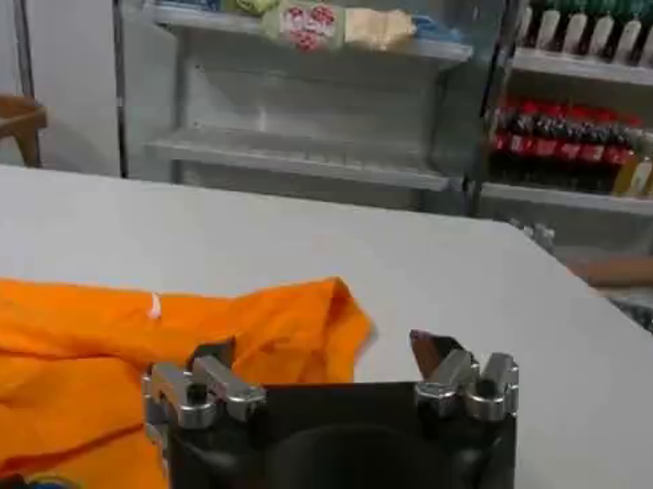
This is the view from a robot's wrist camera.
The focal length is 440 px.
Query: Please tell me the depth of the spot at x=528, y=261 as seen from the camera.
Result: 0.57 meters.
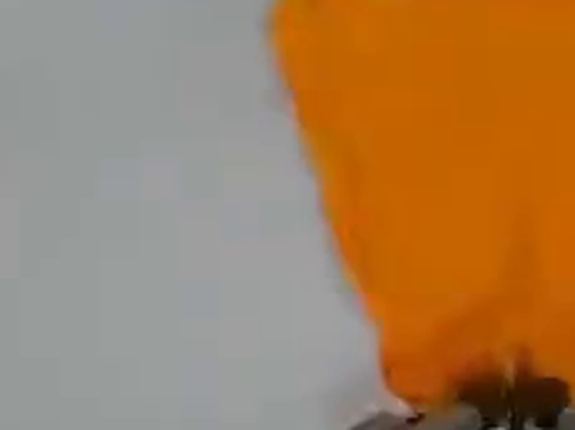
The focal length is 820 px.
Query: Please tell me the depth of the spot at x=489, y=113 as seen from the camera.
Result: 0.42 meters.
